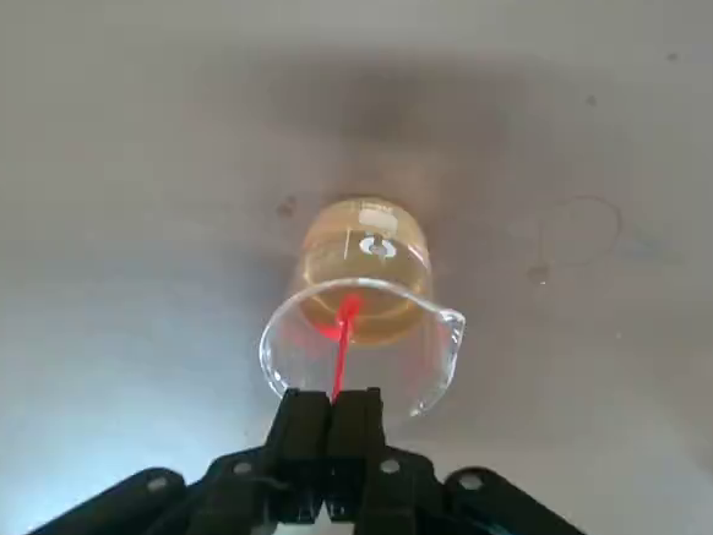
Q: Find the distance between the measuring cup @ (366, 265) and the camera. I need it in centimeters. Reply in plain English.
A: Measured from the camera, the measuring cup @ (366, 265) is 19.0 centimeters away.
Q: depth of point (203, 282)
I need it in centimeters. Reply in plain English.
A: Point (203, 282) sits 29.0 centimeters from the camera.
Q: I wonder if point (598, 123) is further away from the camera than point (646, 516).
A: no
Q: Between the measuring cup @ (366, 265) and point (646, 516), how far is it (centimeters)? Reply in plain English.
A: The distance from point (646, 516) to the measuring cup @ (366, 265) is 35.5 centimeters.
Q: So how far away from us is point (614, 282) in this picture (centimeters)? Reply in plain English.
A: The distance from the camera to point (614, 282) is 27.0 centimeters.
